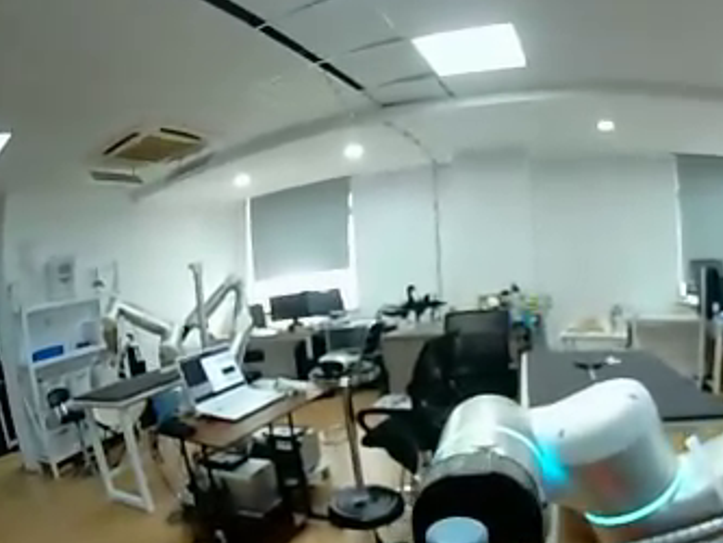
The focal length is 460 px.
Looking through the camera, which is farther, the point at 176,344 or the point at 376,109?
the point at 376,109

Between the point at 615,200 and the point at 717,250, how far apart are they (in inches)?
49.55

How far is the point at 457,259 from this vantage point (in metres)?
4.949

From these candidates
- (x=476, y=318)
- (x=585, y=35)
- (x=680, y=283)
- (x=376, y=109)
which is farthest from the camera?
(x=680, y=283)

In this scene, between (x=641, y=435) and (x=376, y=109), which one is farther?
(x=376, y=109)

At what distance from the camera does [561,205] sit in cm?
453.2

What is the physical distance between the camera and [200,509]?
1.827 meters

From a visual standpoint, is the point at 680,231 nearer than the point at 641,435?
No

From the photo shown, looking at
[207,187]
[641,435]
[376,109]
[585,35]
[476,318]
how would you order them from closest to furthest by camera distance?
[641,435], [585,35], [476,318], [376,109], [207,187]

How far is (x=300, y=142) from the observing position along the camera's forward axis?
411.4 cm

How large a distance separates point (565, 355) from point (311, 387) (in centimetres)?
132.1

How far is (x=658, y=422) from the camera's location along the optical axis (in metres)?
0.302

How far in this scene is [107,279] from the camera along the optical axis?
4.475m

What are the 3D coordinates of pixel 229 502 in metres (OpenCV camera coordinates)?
(-0.787, 1.169, 2.215)

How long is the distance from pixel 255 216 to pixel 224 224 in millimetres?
454

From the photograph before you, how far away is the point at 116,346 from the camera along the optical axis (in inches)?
95.16

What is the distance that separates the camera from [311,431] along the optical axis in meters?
2.651

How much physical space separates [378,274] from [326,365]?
3.099 m

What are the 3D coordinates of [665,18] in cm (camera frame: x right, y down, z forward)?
(144.3, -151.8, 185.4)

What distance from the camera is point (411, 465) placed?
169.3 centimetres

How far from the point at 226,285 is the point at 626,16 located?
2985 millimetres

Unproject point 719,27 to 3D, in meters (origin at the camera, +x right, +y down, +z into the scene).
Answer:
(1.743, -1.539, 1.735)

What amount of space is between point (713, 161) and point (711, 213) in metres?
0.614
